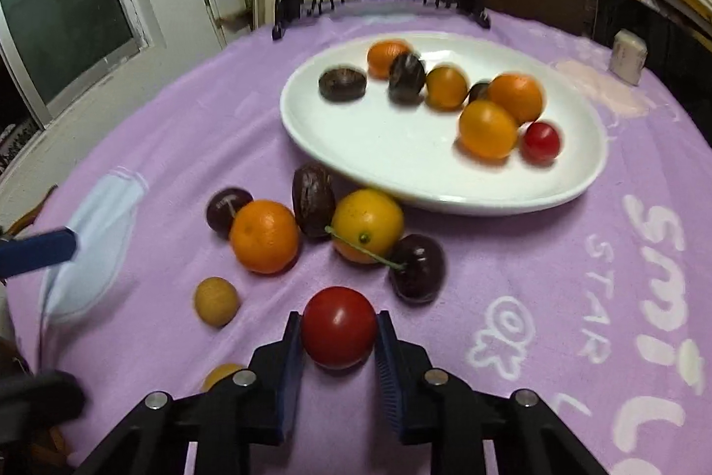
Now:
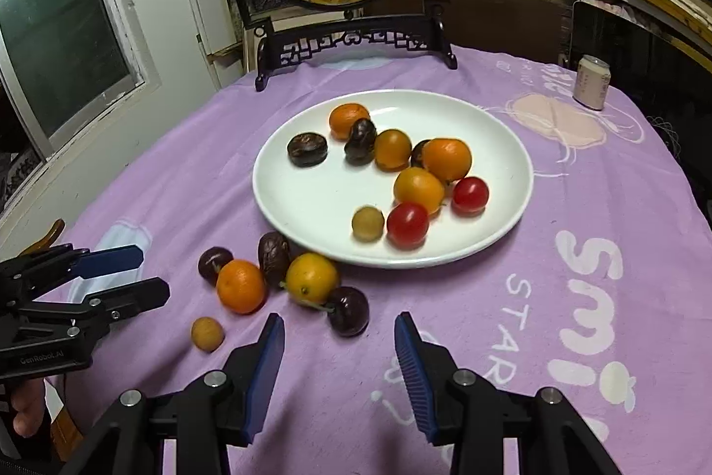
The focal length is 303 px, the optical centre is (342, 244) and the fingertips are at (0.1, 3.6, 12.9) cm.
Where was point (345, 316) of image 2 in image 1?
[420, 274]
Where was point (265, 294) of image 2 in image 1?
[299, 247]
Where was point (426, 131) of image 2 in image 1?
[478, 77]
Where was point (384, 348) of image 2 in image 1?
[466, 318]
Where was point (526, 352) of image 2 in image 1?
[616, 325]
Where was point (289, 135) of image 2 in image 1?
[321, 68]
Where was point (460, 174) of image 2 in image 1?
[533, 116]
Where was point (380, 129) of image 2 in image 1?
[430, 67]
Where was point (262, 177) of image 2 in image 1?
[292, 107]
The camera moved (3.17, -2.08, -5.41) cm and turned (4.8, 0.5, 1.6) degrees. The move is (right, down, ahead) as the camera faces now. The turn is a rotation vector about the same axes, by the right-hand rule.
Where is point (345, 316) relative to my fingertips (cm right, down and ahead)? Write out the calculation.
Same point in image 1: (420, 274)
Lens distortion: small
With the camera's turn undone = (420, 274) rotated by (-4.8, -0.5, -1.6) degrees = (419, 298)
Parallax in x = 419 − 345 = 74 px
Pixels from centre = 419 − 342 = 77 px
Depth = (focal length × move right − pixels from centre × move ahead) / parallax = (303 × 3.17 − 77 × (-5.41)) / 74 = (960.51 − (-416.57)) / 74 = 1377.08 / 74 = 18.6 cm
Right of the camera = (x − centre x) × depth / focal length = (345 − 342) × 18.6 / 303 = 0.2 cm
Down from the camera = (y − centre y) × depth / focal length = (316 − 244) × 18.6 / 303 = 4.4 cm
From the fingertips = (right, down, depth) − fingertips = (0.2, 4.4, 18.6) − (0.1, 3.6, 12.9) = (0.1, 0.8, 5.7) cm
Between the fingers? no
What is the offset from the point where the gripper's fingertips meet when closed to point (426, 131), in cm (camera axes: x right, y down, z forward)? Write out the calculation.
Same point in image 1: (478, 77)
Lens distortion: too large to triangulate
Depth by eye ≈ 31.5 cm
Right of the camera ≈ 9.5 cm
Down from the camera ≈ -12.6 cm
From the fingertips = (right, down, depth) − fingertips = (9.5, -12.6, 31.5) − (0.1, 3.6, 12.9) = (9.4, -16.2, 18.6) cm
Between the fingers? no
